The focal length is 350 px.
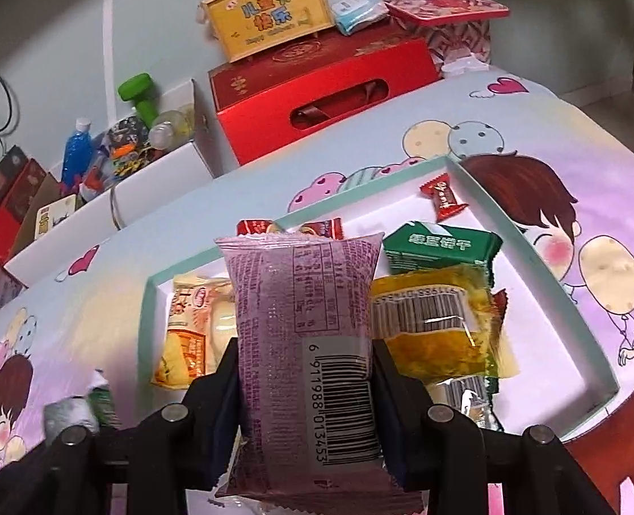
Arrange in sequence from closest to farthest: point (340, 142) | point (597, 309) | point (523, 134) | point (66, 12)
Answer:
point (597, 309) < point (523, 134) < point (340, 142) < point (66, 12)

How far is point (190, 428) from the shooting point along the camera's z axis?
0.071 m

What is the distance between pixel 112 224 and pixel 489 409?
1.617 feet

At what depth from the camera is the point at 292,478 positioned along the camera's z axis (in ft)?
0.278

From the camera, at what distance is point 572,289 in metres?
0.193

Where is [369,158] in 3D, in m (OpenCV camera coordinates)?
(0.054, -0.101, 0.344)

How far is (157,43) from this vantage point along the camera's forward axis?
53.7cm

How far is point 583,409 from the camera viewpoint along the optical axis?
15.0 centimetres

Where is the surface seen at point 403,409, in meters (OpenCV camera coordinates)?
(0.021, 0.037, 0.078)

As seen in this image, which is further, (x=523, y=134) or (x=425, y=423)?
(x=523, y=134)

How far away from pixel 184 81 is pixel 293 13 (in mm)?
266

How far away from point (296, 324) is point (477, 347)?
0.094 m

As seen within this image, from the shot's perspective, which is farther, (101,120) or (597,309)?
(101,120)

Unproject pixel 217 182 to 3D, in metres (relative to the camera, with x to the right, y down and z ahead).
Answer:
(-0.120, -0.091, 0.407)

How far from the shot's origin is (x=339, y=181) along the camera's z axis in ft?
1.105

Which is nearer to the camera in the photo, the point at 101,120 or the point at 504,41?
the point at 101,120

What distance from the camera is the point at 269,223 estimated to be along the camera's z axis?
268 mm

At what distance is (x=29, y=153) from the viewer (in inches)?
22.69

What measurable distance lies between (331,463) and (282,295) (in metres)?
0.053

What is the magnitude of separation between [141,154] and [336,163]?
41.5 centimetres

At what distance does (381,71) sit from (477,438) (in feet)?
1.622

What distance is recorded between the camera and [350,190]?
0.939 feet

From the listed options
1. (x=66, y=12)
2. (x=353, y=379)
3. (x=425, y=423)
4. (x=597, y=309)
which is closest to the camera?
(x=425, y=423)
